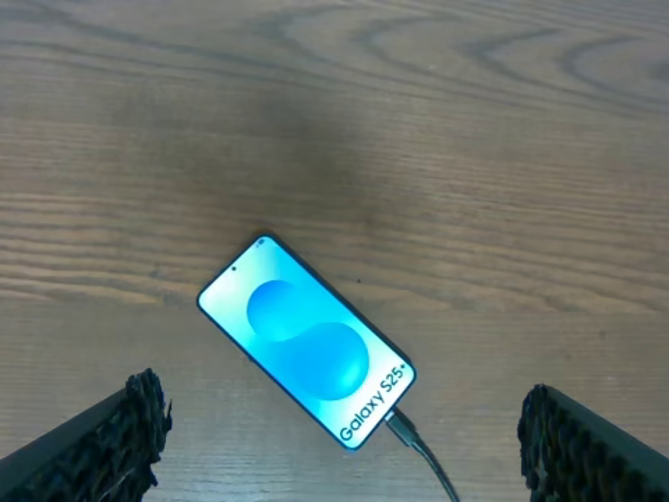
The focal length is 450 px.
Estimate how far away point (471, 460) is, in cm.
32.6
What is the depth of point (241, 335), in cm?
32.2
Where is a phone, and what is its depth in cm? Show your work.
Pixel: (273, 306)
Edges: (230, 264), (387, 413)
Size in the image = sqrt((387 - 230)^2 + (413 - 264)^2) = 216 px
Actual size: about 15.5 cm
Distance from the camera = focal length * actual size / size in the image = 450 * 15.5 / 216 = 32.3 cm
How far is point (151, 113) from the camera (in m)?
0.370
